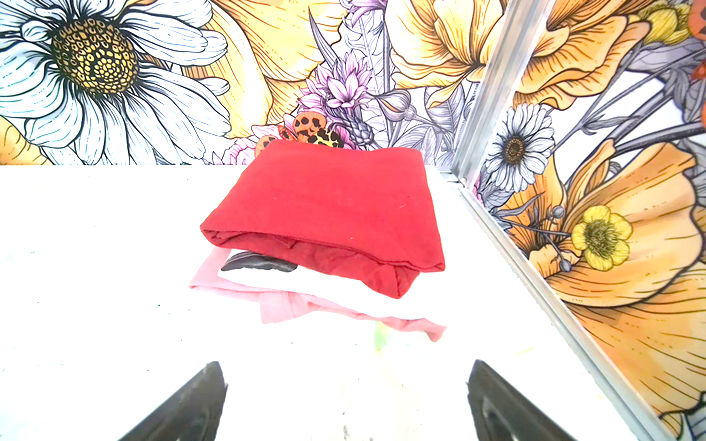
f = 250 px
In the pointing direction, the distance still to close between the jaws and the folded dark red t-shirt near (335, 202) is 17.6 cm.
